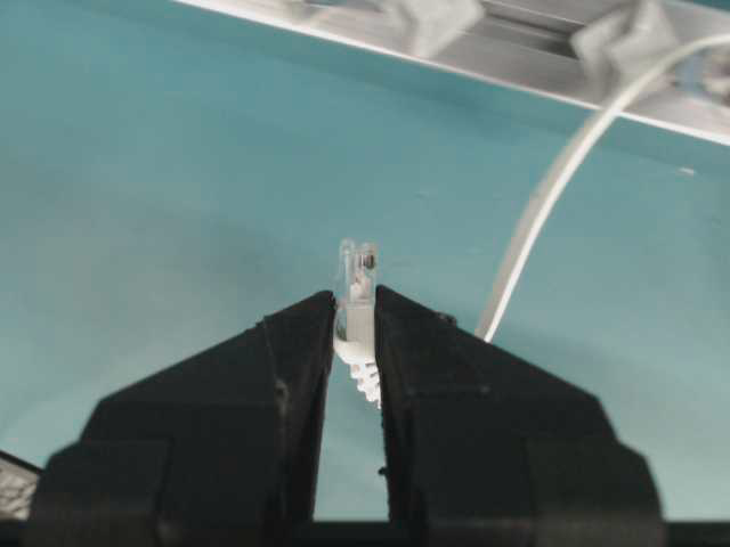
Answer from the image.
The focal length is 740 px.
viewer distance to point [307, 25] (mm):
199
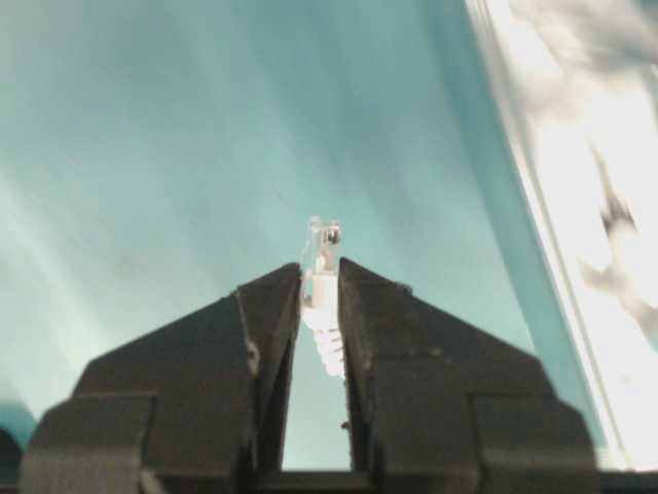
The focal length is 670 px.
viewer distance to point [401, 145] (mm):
193
